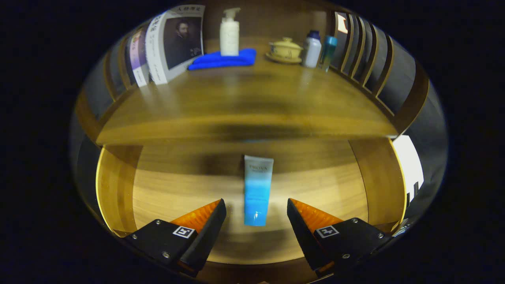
The width across the blue tube at (258, 165) works out to 0.04 metres.
